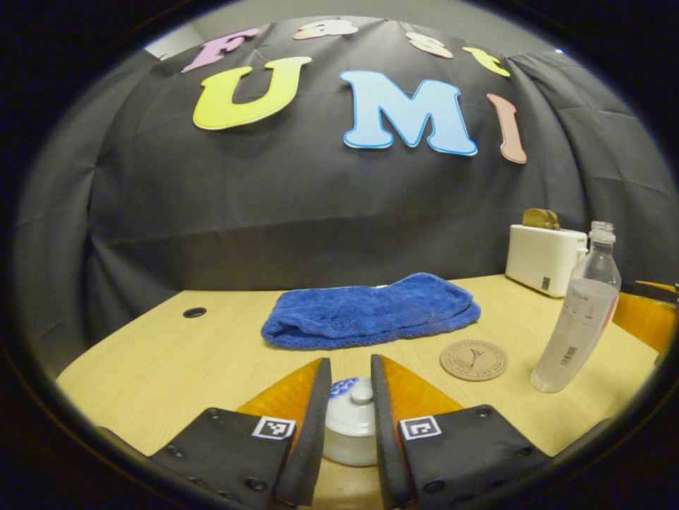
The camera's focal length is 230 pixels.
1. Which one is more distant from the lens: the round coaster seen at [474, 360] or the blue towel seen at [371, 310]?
The blue towel.
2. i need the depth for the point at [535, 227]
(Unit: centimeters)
37.7 cm.
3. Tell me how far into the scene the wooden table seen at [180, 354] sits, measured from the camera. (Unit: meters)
0.256 m.
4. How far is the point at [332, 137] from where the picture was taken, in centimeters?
48.6 cm.
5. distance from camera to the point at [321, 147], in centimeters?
49.0 cm.
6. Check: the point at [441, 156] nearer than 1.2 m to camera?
Yes.
